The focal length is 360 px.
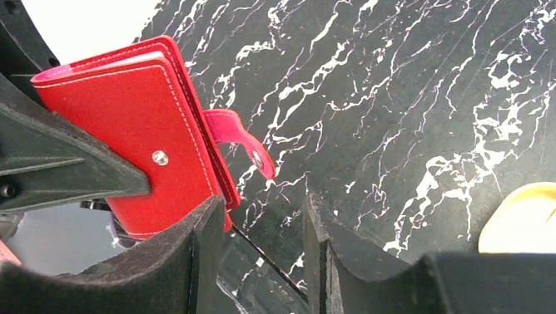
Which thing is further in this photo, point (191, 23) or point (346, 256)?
point (191, 23)

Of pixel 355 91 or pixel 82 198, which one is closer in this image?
pixel 82 198

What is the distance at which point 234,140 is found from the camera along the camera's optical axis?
19.1cm

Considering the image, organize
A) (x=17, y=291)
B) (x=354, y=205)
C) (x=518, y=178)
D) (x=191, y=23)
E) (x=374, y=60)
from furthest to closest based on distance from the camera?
(x=191, y=23) → (x=374, y=60) → (x=354, y=205) → (x=518, y=178) → (x=17, y=291)

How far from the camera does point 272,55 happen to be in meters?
0.52

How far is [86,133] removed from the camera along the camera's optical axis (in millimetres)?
183

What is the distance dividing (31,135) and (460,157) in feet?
1.23

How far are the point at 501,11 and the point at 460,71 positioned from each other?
3.15 inches

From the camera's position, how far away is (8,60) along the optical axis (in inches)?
7.34

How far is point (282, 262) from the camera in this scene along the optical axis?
43.8 centimetres

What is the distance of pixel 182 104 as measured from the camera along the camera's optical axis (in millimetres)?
166

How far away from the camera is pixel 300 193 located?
1.479 ft

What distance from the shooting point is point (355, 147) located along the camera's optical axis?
433 millimetres

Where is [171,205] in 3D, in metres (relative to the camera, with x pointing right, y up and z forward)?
(-0.060, -0.027, 0.203)

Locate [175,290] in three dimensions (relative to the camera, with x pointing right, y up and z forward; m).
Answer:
(-0.022, -0.029, 0.078)

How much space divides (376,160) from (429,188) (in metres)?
0.07

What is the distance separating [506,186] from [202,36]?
483mm

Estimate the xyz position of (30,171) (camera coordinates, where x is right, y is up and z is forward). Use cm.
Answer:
(-12.4, -0.7, 18.0)

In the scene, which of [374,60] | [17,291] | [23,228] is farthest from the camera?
[23,228]

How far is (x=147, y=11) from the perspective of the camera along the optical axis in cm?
67.8

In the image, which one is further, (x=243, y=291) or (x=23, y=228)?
(x=23, y=228)

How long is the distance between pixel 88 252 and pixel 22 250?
0.616 feet

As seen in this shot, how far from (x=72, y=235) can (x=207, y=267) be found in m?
0.62
